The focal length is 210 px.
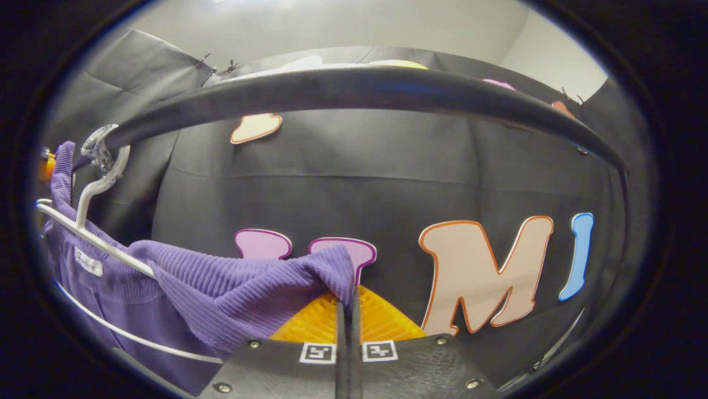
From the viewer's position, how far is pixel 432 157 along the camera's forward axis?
393 millimetres

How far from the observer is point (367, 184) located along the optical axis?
386 millimetres

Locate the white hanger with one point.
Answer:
[95,237]

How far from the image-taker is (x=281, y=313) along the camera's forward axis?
0.382ft

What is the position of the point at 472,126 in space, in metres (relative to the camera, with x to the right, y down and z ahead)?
(0.300, -0.207, 0.422)

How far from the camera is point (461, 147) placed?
39.9 cm

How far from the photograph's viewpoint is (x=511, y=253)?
0.29m

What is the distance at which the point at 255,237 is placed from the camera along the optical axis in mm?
384

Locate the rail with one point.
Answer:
[350,92]

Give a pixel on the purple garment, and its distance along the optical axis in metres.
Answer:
[235,292], 0.104 metres

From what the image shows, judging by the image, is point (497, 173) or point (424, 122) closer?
point (497, 173)

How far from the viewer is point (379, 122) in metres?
0.44

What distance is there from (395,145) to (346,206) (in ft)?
0.59

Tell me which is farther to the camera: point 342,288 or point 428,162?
point 428,162

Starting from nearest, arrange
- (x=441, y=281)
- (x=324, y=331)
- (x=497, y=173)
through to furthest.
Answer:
(x=324, y=331) → (x=441, y=281) → (x=497, y=173)

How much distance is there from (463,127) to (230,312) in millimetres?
553

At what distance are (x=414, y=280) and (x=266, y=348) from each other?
31.4cm

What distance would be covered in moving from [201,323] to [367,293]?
0.375ft

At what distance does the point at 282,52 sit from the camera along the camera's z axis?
2.035ft

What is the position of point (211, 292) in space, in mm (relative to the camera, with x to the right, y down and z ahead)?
(-98, 73, 102)
